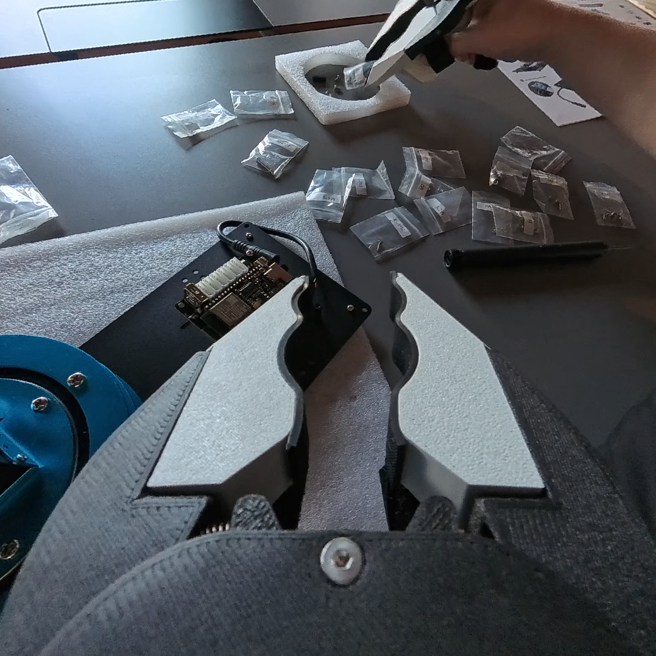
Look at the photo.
When you look at this photo, can you tell me which of the two, the spot at pixel column 625, row 62 or the printed sheet seen at column 551, row 91, is positioned farther away from the camera that took it? -> printed sheet seen at column 551, row 91
how much deeper in the frame is the dark table seen at column 110, row 123 than the black screwdriver seen at column 528, row 253
Give it in inches. Number only. -> 2.0
Find the depth of the circuit board seen at column 233, row 290. Give it in inches. Number only. -> 9.2
I wonder if the spot at pixel column 526, row 187 is further away from the camera than the spot at pixel column 582, row 294. (Y/N) -> Y
